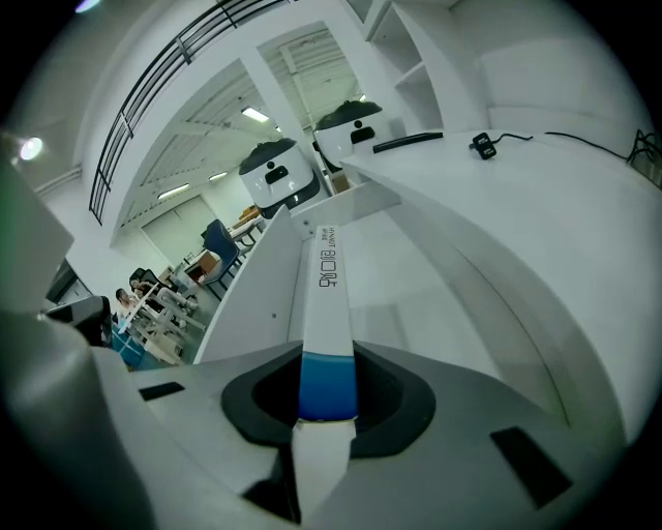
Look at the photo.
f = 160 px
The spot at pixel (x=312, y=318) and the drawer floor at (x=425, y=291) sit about 15.9 centimetres from each other.
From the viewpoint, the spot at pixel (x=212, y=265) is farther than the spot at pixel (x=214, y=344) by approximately 261.1 centimetres.
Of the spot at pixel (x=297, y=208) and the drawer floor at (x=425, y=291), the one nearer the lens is the drawer floor at (x=425, y=291).
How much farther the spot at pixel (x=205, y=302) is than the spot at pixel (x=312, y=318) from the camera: 204.1 centimetres.
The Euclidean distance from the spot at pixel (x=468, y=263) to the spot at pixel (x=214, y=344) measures 31.1 centimetres.
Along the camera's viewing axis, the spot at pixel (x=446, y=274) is 18.2 centimetres out.
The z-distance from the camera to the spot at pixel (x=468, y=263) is 17.6 centimetres.
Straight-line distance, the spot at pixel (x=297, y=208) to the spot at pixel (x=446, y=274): 110.7 centimetres.
